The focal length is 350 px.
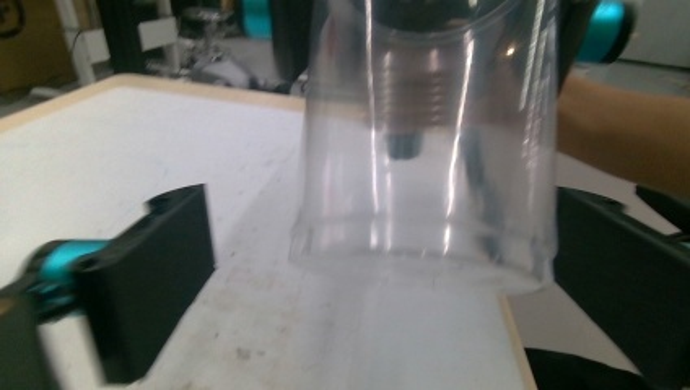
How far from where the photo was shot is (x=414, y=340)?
0.22 m

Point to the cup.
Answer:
(422, 163)

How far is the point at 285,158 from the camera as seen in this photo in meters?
0.40

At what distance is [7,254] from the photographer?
24.2cm

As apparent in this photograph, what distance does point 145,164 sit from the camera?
0.36 m

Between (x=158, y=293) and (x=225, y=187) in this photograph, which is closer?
(x=158, y=293)

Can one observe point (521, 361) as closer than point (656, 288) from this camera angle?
No

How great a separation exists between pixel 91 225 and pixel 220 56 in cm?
272.5

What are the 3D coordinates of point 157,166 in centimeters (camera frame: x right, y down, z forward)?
(-19.1, -2.9, 35.7)

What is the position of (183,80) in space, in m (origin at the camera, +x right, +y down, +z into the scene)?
(-1.044, -0.738, 2.261)

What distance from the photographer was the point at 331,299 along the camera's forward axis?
0.24 meters

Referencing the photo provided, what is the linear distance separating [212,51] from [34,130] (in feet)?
8.65

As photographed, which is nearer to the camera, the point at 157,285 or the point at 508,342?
the point at 157,285

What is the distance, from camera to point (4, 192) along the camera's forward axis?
0.969 ft

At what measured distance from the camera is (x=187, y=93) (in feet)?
1.93

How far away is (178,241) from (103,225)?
0.828 ft

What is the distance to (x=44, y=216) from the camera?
10.88 inches

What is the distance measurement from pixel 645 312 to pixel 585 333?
1132 millimetres
